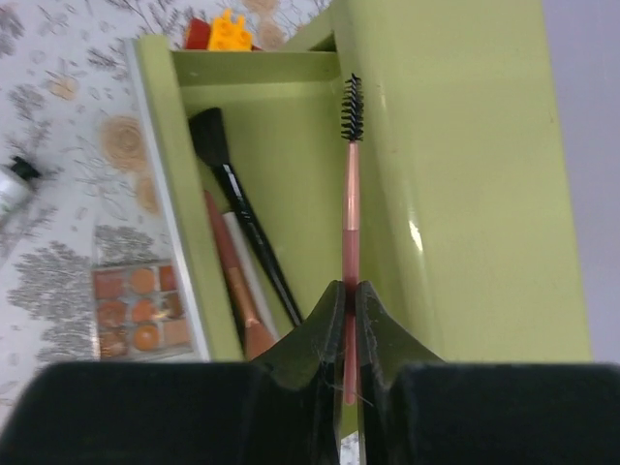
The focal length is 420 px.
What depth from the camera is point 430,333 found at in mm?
226

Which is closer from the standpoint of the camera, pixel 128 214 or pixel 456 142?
pixel 456 142

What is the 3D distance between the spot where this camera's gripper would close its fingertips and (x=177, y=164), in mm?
111

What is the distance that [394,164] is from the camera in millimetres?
220

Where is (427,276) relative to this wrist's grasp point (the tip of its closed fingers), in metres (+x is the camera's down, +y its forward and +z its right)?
(0.004, 0.077, 0.050)

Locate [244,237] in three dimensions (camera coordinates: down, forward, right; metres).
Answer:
(0.003, 0.277, -0.041)

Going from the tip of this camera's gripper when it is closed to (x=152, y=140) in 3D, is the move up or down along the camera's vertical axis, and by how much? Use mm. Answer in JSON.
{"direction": "up", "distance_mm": 64}

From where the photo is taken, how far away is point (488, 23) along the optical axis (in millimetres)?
239

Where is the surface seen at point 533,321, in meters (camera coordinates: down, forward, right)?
(0.057, 0.253, 0.142)

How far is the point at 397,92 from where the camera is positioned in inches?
8.60

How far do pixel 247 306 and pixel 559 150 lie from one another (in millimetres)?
229

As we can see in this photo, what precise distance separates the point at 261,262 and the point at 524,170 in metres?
0.179

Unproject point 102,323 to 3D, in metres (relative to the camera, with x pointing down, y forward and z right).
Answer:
(0.062, 0.299, -0.140)

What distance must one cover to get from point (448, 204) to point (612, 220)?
0.270 metres

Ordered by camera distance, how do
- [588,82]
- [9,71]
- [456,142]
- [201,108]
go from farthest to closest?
[588,82], [9,71], [201,108], [456,142]

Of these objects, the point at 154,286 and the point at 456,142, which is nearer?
the point at 456,142

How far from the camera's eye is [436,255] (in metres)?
0.227

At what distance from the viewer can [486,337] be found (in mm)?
239

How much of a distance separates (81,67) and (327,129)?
0.175 metres

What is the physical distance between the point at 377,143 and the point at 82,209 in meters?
0.210

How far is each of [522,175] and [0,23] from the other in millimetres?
343

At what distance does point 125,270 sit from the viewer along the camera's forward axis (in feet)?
1.013

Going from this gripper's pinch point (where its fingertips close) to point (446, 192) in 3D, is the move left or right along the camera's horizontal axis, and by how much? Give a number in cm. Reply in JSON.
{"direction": "right", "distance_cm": 6.2}

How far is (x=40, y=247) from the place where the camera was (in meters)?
0.290

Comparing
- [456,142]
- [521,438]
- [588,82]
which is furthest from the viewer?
[588,82]

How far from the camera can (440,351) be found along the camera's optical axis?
227mm
